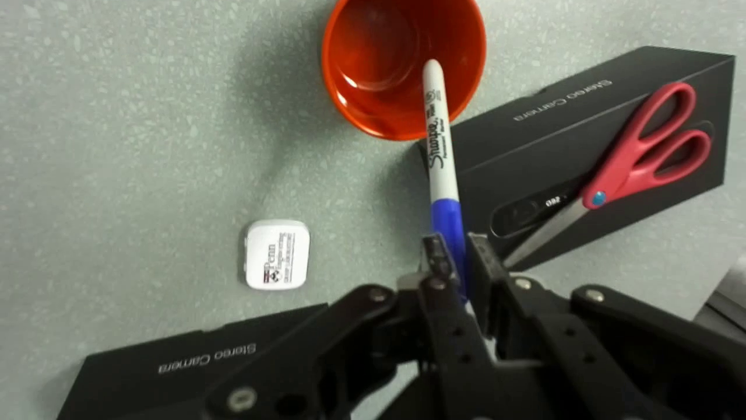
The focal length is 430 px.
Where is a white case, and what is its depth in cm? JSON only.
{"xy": [277, 255], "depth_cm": 33.8}
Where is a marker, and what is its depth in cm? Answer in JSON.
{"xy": [440, 140], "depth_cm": 19.7}
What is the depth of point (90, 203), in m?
0.302
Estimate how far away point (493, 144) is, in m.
0.284
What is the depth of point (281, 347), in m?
0.099
